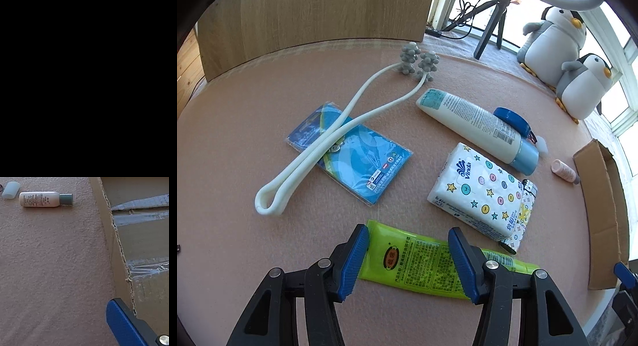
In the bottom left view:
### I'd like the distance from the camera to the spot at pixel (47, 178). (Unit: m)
0.272 m.

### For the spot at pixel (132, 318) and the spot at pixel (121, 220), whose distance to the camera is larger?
The spot at pixel (121, 220).

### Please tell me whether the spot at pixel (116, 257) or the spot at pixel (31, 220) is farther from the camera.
The spot at pixel (31, 220).

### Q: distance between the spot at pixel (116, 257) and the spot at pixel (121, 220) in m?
0.083 m.

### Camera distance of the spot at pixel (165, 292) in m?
0.189 m.

